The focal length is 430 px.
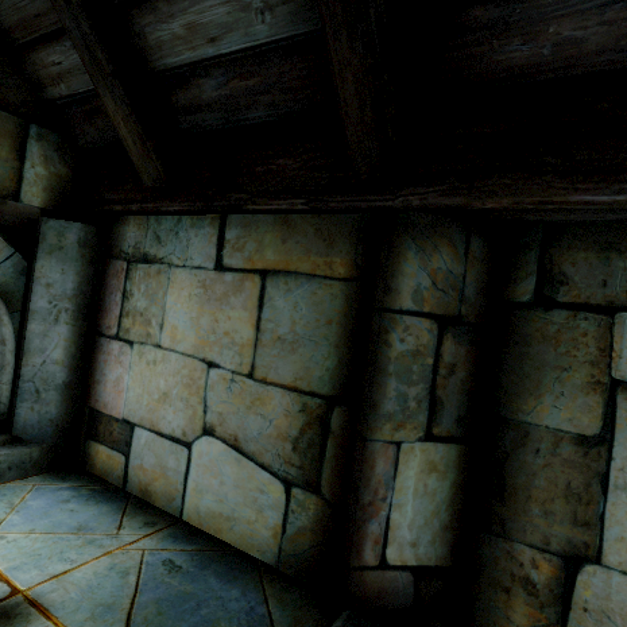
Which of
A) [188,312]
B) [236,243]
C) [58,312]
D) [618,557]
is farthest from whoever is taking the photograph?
[58,312]

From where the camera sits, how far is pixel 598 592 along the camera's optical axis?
1.46 metres

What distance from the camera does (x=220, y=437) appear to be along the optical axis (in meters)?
1.99

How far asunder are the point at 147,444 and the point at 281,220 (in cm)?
134

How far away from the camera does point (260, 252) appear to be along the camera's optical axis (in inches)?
76.3

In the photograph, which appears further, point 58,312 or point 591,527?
point 58,312

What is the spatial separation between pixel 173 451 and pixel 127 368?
0.54 metres

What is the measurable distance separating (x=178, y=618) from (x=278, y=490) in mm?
549

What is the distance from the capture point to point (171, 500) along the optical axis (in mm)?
2113

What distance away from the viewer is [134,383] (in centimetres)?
231

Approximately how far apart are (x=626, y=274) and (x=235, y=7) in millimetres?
1671

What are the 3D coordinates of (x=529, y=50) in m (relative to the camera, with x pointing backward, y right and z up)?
(-1.27, 0.64, 0.78)

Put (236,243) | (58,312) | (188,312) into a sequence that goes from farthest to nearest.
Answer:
(58,312) > (188,312) > (236,243)

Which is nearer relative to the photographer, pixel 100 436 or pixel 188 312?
pixel 188 312

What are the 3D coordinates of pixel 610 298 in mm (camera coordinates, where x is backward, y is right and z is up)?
(-1489, 1011, 51)

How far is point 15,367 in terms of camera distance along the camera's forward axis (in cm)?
243

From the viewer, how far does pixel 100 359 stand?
8.12ft

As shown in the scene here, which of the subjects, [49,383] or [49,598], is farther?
[49,383]

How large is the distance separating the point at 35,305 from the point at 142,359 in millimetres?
683

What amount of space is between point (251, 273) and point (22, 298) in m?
1.45

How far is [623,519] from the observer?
4.71 feet

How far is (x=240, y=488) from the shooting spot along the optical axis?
191 cm

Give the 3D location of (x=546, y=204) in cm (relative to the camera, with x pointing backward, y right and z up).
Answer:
(-131, 71, 33)
